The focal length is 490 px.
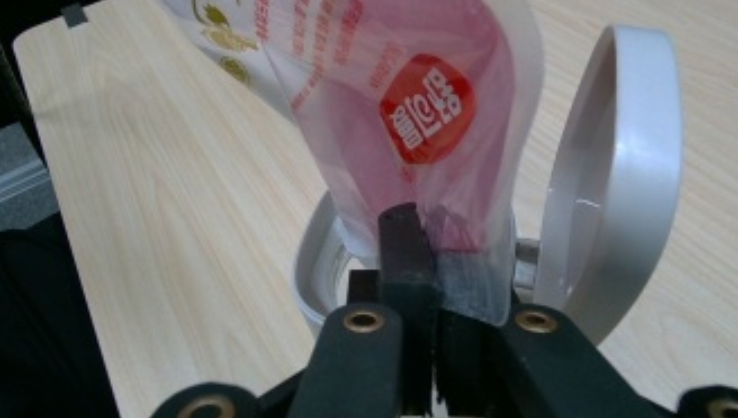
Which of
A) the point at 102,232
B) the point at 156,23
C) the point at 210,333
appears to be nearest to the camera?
the point at 210,333

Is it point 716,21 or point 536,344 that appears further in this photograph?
point 716,21

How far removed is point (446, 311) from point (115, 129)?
0.390 meters

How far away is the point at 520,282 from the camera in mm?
159

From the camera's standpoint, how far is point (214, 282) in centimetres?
29.5

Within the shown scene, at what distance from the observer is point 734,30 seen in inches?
14.69

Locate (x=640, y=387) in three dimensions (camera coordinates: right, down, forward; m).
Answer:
(0.129, 0.085, 0.227)

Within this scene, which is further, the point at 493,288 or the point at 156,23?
the point at 156,23

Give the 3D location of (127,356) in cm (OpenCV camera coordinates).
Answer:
(-13.5, 8.2, 27.3)

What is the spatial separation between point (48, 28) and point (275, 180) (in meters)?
0.367

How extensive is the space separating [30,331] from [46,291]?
0.033m

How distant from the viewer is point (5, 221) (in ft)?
3.968

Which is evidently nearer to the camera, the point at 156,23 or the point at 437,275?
the point at 437,275

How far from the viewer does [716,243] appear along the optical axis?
0.873 feet

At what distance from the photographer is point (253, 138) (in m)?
0.368

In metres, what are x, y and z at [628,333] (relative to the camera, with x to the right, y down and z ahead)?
(0.132, 0.063, 0.243)

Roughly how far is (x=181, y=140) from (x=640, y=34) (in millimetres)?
340

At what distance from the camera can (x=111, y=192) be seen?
13.95 inches

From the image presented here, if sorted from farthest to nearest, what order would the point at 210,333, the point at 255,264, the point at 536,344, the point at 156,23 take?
the point at 156,23
the point at 255,264
the point at 210,333
the point at 536,344

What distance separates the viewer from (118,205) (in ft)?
1.132

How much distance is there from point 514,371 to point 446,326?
0.053ft

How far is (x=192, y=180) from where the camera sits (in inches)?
13.75

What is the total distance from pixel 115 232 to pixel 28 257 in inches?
5.73
